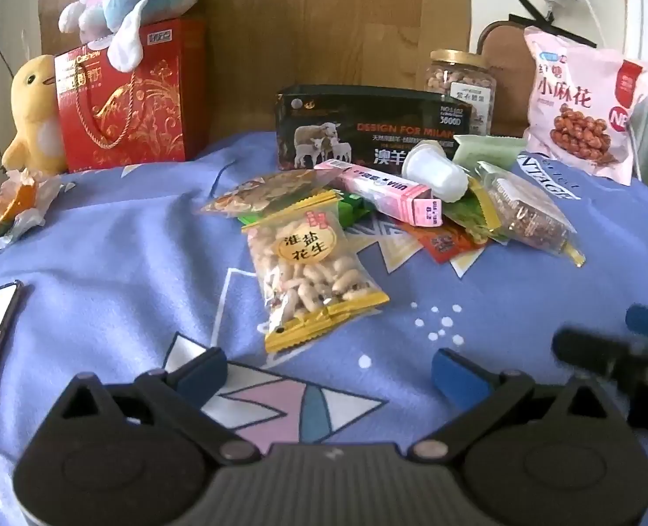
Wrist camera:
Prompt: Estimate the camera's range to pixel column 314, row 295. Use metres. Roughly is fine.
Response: 0.16

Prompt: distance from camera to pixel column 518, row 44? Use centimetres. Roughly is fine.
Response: 38

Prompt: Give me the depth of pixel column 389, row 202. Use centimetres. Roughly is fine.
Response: 23

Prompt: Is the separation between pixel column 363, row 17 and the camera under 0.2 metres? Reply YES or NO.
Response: NO

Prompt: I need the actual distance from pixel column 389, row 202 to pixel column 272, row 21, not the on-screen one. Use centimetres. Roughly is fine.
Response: 37

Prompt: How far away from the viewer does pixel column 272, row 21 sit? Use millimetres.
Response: 383

